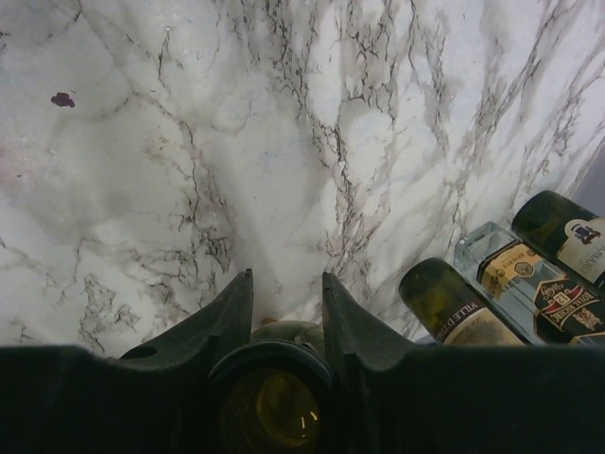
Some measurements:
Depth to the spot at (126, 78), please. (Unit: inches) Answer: The spot at (126, 78) sits about 7.5 inches away.
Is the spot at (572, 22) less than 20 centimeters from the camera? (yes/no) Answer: no
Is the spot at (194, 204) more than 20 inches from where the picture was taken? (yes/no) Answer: no
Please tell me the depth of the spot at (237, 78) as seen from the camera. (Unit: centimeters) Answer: The spot at (237, 78) sits about 21.6 centimeters away.
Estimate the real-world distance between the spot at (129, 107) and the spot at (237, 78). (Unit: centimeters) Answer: Roughly 6.2 centimeters.
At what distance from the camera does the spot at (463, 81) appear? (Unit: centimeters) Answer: Around 29.8 centimeters.
